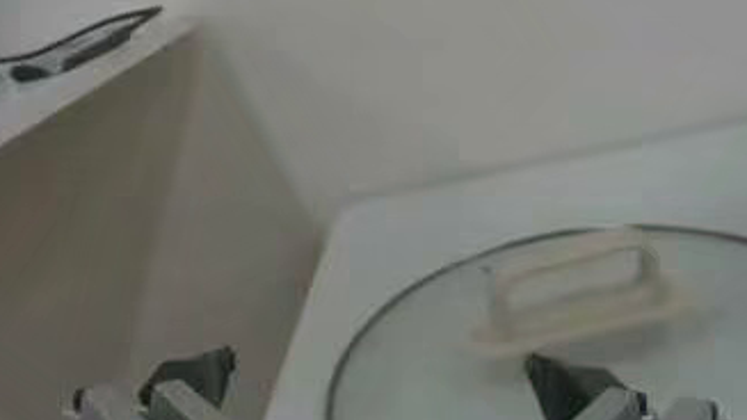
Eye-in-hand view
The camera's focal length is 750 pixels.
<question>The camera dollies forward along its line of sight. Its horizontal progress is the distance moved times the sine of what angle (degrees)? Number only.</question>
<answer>67</answer>
